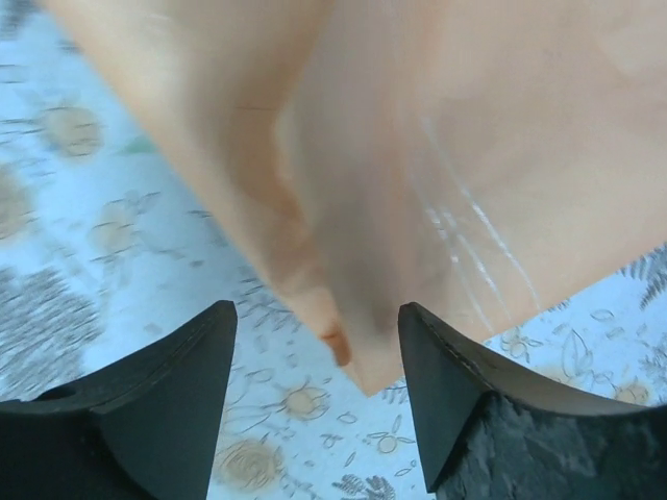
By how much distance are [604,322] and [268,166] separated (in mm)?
178

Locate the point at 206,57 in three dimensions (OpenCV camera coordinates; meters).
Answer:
(-0.042, -0.064, 0.148)

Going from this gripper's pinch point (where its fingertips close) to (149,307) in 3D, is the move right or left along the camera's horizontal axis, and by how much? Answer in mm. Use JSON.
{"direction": "left", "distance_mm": 65}

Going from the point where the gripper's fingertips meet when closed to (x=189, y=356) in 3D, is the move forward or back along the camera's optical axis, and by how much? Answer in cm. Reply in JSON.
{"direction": "back", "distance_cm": 5.4}

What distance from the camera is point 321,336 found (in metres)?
0.19

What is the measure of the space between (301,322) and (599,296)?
14.3 cm

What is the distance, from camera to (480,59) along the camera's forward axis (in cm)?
15.8

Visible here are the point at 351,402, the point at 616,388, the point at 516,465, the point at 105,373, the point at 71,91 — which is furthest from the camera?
the point at 616,388

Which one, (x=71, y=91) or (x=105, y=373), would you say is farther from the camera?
(x=71, y=91)

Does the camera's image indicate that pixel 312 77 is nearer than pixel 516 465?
No

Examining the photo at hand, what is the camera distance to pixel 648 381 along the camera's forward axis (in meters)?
0.24

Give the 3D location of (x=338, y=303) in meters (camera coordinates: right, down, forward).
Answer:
(0.002, 0.021, 0.173)

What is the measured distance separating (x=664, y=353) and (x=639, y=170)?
0.12 metres

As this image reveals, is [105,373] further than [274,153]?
No

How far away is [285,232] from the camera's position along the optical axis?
0.17 metres

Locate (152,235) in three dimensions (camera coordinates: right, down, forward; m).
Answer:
(-0.067, -0.005, 0.165)

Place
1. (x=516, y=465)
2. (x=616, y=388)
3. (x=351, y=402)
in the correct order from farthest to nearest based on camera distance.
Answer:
(x=616, y=388)
(x=351, y=402)
(x=516, y=465)

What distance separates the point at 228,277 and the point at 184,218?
0.092 feet

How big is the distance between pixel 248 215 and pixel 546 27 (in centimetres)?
12.4

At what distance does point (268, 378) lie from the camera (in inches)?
7.43

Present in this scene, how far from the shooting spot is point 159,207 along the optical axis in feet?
0.54

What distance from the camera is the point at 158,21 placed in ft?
0.47

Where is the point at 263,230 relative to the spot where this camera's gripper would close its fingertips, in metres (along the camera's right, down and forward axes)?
(-0.021, -0.027, 0.018)

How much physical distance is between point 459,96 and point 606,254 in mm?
83

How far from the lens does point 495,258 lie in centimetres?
16.8

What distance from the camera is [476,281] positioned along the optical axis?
169 mm

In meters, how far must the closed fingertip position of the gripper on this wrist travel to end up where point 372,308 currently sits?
0.03
